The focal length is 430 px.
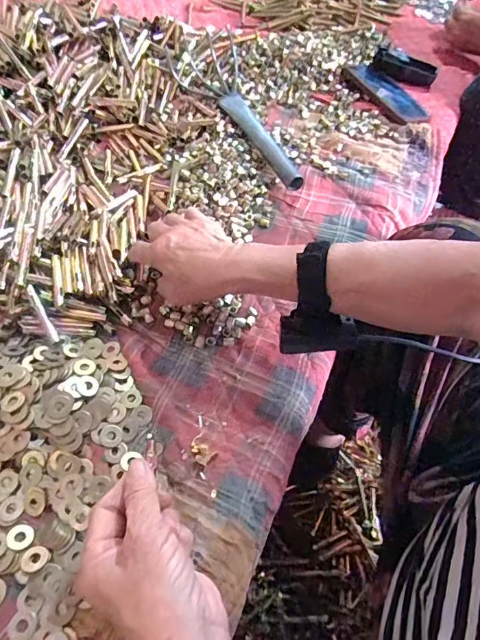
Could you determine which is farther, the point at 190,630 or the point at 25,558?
the point at 25,558

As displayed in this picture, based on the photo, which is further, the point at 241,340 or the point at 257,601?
the point at 257,601

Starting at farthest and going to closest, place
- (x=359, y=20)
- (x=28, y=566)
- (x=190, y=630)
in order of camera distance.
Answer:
(x=359, y=20) > (x=28, y=566) > (x=190, y=630)

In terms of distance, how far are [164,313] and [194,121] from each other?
1.067ft

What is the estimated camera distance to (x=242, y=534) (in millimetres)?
360

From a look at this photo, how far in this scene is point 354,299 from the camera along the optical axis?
1.148 ft

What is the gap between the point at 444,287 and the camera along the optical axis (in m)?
0.314

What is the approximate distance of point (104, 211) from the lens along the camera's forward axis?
0.521 metres

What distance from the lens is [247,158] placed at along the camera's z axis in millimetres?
592

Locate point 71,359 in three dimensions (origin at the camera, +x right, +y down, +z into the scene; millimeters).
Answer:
(-159, 37, 407)

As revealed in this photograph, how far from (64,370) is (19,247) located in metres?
0.144

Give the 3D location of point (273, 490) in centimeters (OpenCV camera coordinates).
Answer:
(3.0, 15.4, 38.8)

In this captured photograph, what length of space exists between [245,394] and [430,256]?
208mm

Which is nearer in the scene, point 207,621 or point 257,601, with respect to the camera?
point 207,621

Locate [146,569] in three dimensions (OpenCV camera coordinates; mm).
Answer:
(-53, 141, 246)

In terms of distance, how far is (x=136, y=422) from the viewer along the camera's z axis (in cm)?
40.0

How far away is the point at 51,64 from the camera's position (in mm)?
611

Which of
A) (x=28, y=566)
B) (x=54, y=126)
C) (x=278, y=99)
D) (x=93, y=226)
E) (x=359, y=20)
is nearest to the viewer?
(x=28, y=566)

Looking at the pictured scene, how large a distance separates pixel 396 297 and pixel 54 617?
352 mm

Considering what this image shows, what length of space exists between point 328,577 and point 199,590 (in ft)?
1.454

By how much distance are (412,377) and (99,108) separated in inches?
21.97

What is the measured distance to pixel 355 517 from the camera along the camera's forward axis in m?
0.732

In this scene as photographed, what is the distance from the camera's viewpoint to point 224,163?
0.575m
